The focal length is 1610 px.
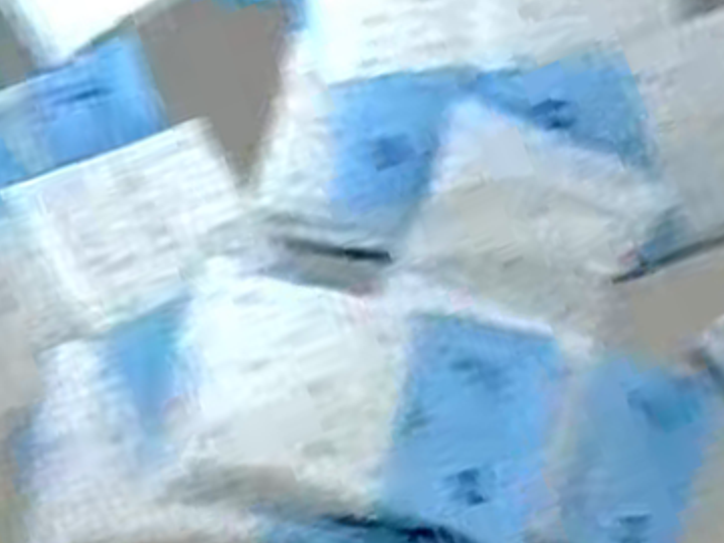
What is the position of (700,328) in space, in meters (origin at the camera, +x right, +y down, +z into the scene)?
(0.127, 0.021, 0.612)

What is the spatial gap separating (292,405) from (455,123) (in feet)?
0.44

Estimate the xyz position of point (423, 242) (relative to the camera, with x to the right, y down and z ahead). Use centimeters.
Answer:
(2.4, -1.1, 62.2)

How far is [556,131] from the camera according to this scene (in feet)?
2.04

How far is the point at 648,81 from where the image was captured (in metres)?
0.62

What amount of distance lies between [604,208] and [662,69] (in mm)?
58

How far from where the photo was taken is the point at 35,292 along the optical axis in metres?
0.61

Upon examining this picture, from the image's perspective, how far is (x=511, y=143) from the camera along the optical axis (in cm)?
62.2

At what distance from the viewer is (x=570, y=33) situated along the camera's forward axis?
0.62m

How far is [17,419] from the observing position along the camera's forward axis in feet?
1.98

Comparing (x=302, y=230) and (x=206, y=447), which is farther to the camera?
(x=302, y=230)

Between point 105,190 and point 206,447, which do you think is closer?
point 206,447

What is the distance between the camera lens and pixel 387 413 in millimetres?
568

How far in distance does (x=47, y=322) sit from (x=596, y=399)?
0.678ft

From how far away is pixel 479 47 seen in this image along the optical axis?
0.62 m

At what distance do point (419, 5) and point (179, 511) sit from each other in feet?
0.71

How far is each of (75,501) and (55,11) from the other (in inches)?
8.93

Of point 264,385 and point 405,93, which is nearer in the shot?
point 264,385

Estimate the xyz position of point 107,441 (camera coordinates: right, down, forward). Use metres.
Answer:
(-0.091, 0.061, 0.575)

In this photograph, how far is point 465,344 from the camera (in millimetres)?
586

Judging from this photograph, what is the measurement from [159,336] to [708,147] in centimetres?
22.2
